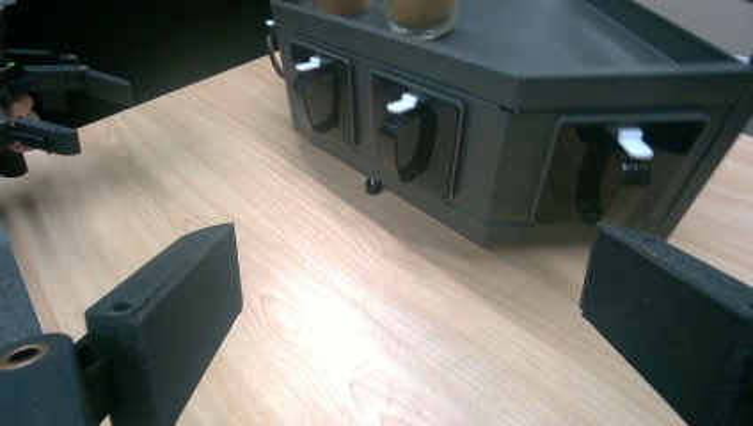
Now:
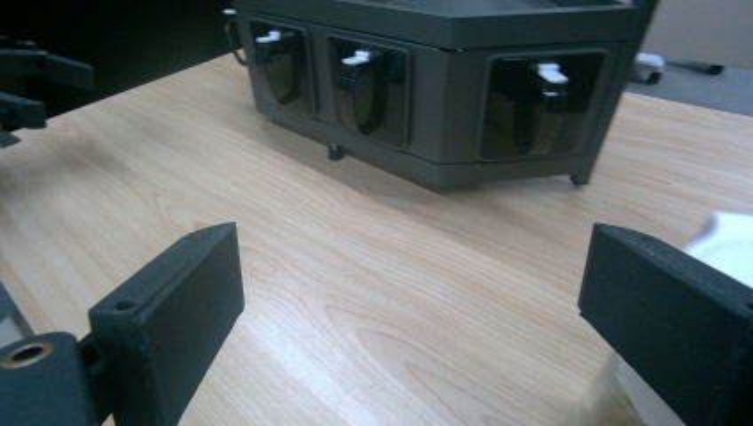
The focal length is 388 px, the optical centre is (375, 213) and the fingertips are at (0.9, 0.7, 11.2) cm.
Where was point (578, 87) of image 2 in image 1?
[664, 157]
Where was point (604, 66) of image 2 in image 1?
[702, 135]
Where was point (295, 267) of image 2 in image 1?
[321, 327]
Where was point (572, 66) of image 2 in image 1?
[661, 133]
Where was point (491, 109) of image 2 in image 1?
[553, 174]
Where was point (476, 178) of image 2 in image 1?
[529, 239]
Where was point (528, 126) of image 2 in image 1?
[594, 189]
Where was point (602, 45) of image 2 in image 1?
[704, 111]
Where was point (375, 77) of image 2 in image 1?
[422, 123]
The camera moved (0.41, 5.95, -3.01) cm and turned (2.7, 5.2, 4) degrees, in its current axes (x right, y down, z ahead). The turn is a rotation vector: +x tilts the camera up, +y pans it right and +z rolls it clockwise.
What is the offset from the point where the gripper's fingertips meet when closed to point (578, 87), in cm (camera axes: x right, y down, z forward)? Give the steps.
Same point in image 1: (664, 157)
Lens distortion: small
Without the rotation = (664, 157) rotated by (-2.7, -5.2, -4) degrees = (607, 161)
Parallax in y = 161 − 87 = 74 px
Pixels from centre = 161 − 213 = -52 px
Depth = (focal length × move down − pixels from centre × move ahead) / parallax = (388 × 5.95 − (-52) × (-3.01)) / 74 = (2308.6 − 156.52) / 74 = 2152.08 / 74 = 29.1 cm
Right of the camera = (x − centre x) × depth / focal length = (578 − 375) × 29.1 / 388 = 15.2 cm
Down from the camera = (y − centre y) × depth / focal length = (87 − 213) × 29.1 / 388 = -9.5 cm
Offset = (right, down, depth) − fingertips = (15.2, -9.5, 29.1) − (0.9, 0.7, 11.2) = (14.3, -10.2, 17.9) cm
Between the fingers? no
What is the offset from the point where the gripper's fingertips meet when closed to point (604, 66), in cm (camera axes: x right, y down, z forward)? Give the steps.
Same point in image 1: (702, 135)
Lens distortion: small
Without the rotation = (702, 135) rotated by (-2.7, -5.2, -4) degrees = (638, 139)
Parallax in y = 139 − 66 = 73 px
Pixels from centre = 139 − 213 = -74 px
Depth = (focal length × move down − pixels from centre × move ahead) / parallax = (388 × 5.95 − (-74) × (-3.01)) / 73 = (2308.6 − 222.74) / 73 = 2085.86 / 73 = 28.6 cm
Right of the camera ≈ 17.1 cm
Down from the camera ≈ -11.0 cm
Offset = (right, down, depth) − fingertips = (17.1, -11.0, 28.6) − (0.9, 0.7, 11.2) = (16.2, -11.7, 17.4) cm
Between the fingers? no
